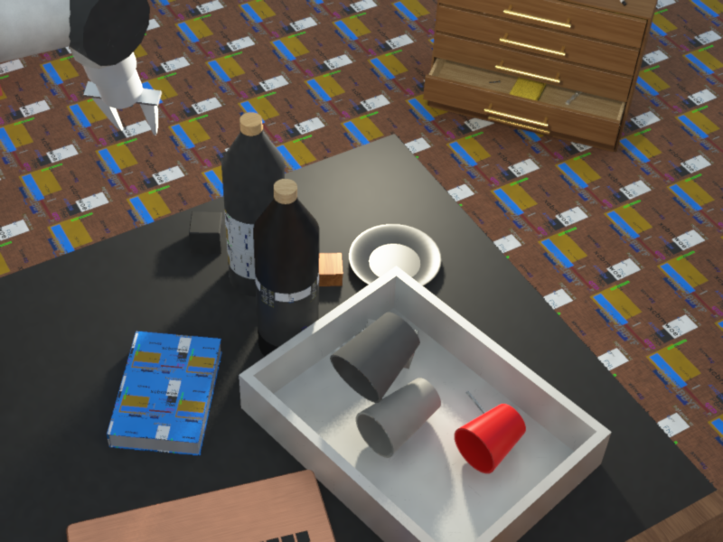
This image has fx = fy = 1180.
### how far away is the cup at 490,437 from pixel 85,228
5.5 feet

### Is it pixel 624,369 or the plate at 395,251 that's closer to the camera?
the plate at 395,251

### I'd like the distance from the camera to the book at 165,394.
5.3 feet

### Camera-wise, pixel 85,228 or the cup at 490,437, which is closer?
the cup at 490,437

### Work out whether pixel 114,332 or pixel 483,113 is the more distant one.
pixel 483,113

